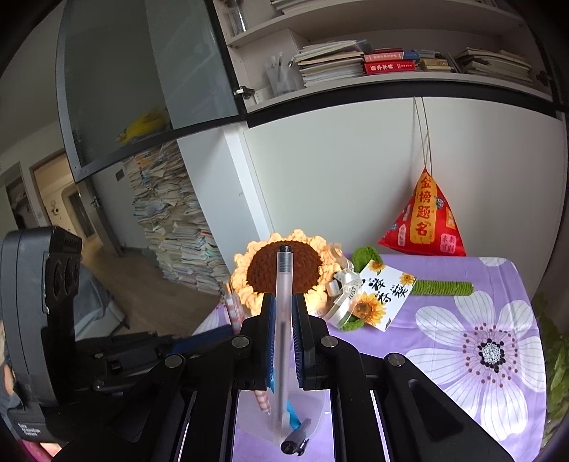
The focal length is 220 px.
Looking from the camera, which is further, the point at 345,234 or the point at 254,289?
the point at 345,234

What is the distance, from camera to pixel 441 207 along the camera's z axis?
14.84 inches

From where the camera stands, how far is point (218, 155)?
62.8 centimetres

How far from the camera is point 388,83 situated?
38.8cm

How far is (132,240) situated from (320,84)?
9.312 feet

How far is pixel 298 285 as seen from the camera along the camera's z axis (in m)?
0.335

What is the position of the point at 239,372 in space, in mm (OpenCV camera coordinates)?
(-16, 48, 70)

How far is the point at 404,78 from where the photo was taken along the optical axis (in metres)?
0.355

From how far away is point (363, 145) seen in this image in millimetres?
496

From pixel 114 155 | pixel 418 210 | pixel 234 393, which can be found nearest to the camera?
pixel 234 393

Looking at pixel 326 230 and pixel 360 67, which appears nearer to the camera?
pixel 360 67

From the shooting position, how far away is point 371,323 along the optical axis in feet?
0.868

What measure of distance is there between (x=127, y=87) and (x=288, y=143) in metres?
0.481

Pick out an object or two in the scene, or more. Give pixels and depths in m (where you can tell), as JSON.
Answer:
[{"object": "dark pen", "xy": [295, 439]}, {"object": "frosted white pen", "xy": [283, 320], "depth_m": 0.114}, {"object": "blue pen", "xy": [293, 414]}]

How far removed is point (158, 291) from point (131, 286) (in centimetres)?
46.7

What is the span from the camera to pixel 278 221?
753 millimetres

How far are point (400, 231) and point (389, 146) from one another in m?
0.217

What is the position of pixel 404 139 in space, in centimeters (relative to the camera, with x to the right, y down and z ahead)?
(30.1, -25.5, 43.5)
